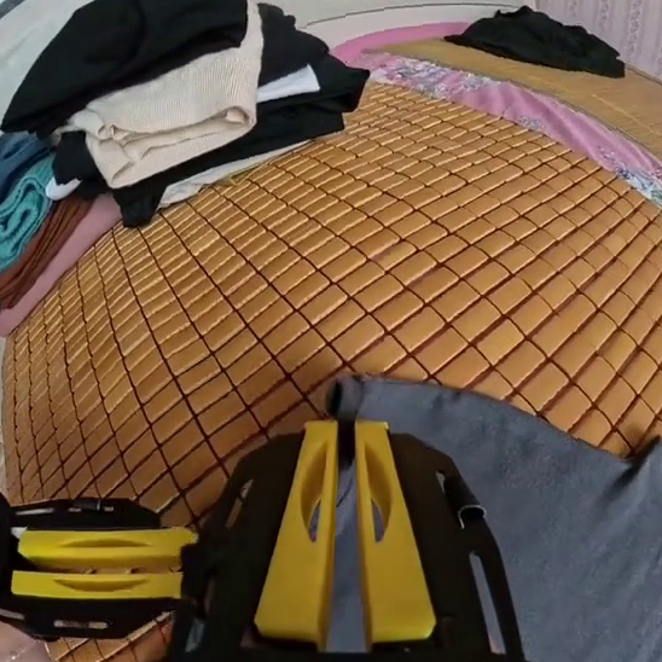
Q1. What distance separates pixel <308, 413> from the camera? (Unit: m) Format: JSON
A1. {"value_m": 0.219}

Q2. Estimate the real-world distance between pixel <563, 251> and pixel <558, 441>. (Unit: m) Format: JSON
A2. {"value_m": 0.174}

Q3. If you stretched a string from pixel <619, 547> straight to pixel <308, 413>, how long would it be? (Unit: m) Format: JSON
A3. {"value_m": 0.220}

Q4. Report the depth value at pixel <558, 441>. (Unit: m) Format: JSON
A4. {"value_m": 0.171}

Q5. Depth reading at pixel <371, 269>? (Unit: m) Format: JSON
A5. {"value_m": 0.279}

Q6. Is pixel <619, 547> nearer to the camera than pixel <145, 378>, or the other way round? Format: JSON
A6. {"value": "pixel <619, 547>"}

